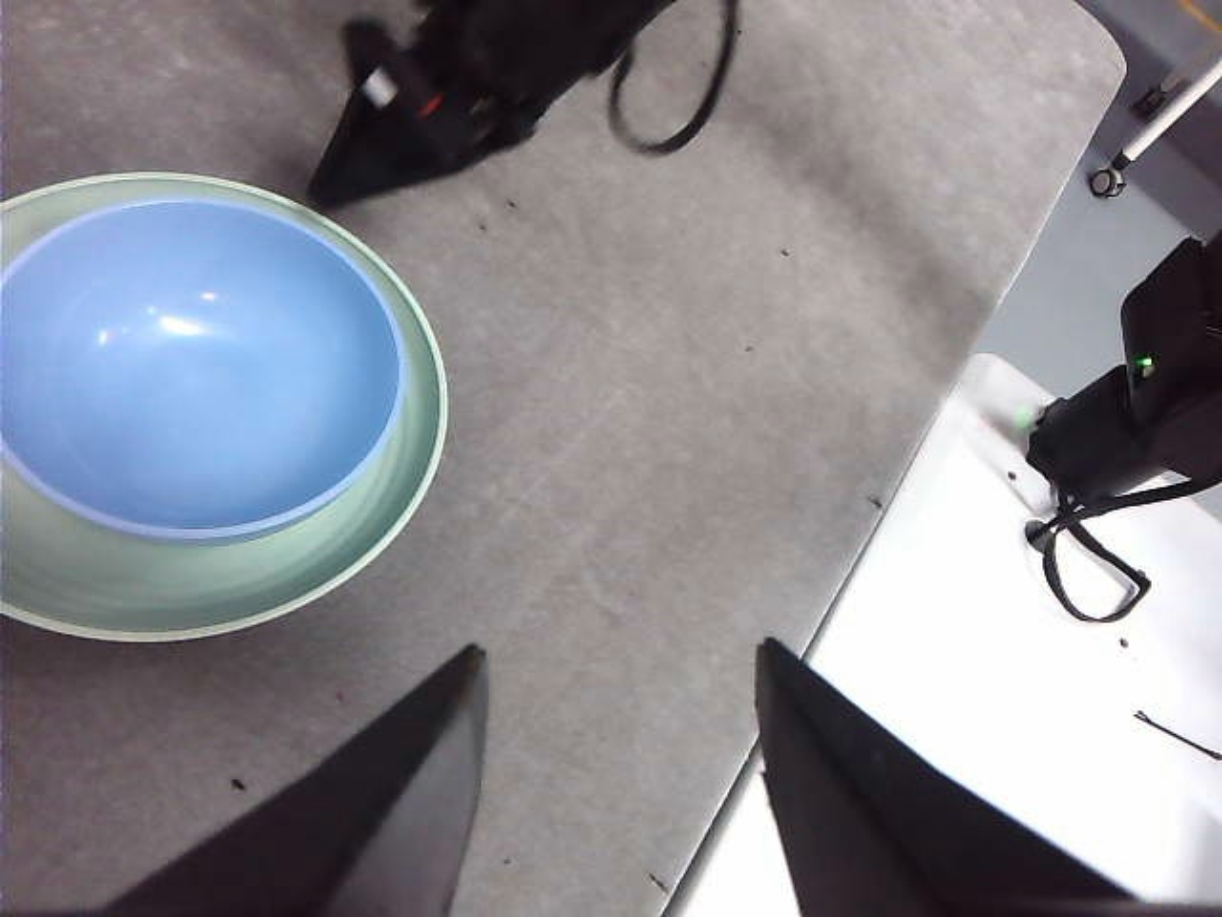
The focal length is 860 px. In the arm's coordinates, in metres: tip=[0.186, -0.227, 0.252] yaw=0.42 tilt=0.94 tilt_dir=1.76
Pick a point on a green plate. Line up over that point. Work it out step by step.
Green plate: pixel (83, 577)
Going straight down, the gripper lands at: (445, 863)
Gap right in the image ≈ -0.126 m
Gap up in the image ≈ 0.074 m
Image right, in the arm's axes = (cos(yaw), sin(yaw)) = (cos(0.42), sin(0.42)) = (0.913, 0.408)
Image up, in the arm's axes = (-sin(yaw), cos(yaw)) = (-0.408, 0.913)
Move = gap right × image right + gap up × image up = -0.126 × (0.913, 0.408) + 0.074 × (-0.408, 0.913) = (-0.145, 0.016) m
Goal = tip + move = (0.186, -0.227) + (-0.145, 0.016) = (0.041, -0.211) m
Length of the move = √((-0.145)² + 0.016²) = 0.146 m
Already lined up (within 0.02 m)? 0.146 ≥ 0.02, so no
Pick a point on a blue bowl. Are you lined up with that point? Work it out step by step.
Blue bowl: pixel (205, 367)
Going straight down, the gripper lands at: (445, 863)
Gap right in the image ≈ -0.113 m
Gap up in the image ≈ 0.167 m
Image right, in the arm's axes = (cos(yaw), sin(yaw)) = (cos(0.42), sin(0.42)) = (0.913, 0.408)
Image up, in the arm's axes = (-sin(yaw), cos(yaw)) = (-0.408, 0.913)
Move = gap right × image right + gap up × image up = -0.113 × (0.913, 0.408) + 0.167 × (-0.408, 0.913) = (-0.171, 0.106) m
Goal = tip + move = (0.186, -0.227) + (-0.171, 0.106) = (0.015, -0.121) m
Length of the move = √((-0.171)² + 0.106²) = 0.201 m
Lined up (within 0.02 m)? 0.201 ≥ 0.02, so no
